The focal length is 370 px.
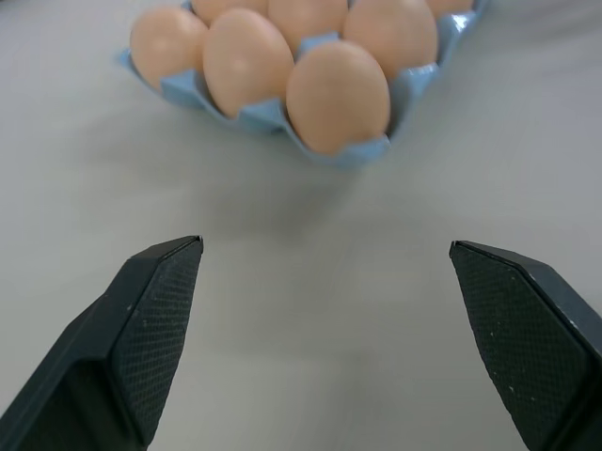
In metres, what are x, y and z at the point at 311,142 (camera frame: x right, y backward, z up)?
(0.005, -0.158, 0.036)

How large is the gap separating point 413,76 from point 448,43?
42 mm

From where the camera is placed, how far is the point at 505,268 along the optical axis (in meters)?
0.08

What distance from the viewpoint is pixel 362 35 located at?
0.16m

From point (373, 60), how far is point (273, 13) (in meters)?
0.06

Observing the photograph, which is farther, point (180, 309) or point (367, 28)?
point (367, 28)

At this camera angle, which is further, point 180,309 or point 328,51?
point 328,51

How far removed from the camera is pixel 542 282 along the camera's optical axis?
70mm

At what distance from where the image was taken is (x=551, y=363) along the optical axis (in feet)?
0.20

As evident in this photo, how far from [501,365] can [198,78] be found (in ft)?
0.54

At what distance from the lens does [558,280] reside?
0.230ft

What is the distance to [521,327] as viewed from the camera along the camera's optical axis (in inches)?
2.76

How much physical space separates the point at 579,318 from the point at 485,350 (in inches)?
1.01

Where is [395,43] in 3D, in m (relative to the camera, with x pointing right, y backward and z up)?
(0.041, -0.159, 0.080)

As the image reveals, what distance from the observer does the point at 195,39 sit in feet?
0.56

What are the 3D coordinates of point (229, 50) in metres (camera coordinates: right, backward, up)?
(-0.030, -0.156, 0.075)

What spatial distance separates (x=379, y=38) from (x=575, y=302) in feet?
0.45

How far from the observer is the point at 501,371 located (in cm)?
7.6

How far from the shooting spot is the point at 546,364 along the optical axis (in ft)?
0.21

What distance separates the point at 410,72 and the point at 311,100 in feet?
0.15
